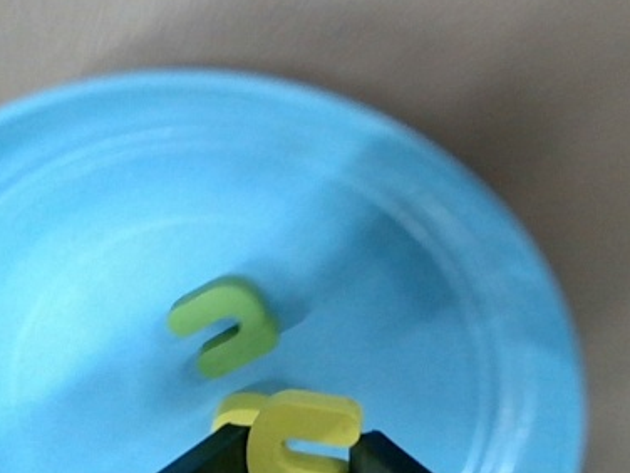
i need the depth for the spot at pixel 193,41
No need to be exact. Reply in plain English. Somewhere near 16 cm.
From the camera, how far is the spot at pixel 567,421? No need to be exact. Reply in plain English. Roughly 17 cm.
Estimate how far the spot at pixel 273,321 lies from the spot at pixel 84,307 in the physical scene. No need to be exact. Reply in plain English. ~5 cm
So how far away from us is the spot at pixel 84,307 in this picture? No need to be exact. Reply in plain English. Maybe 18 cm.
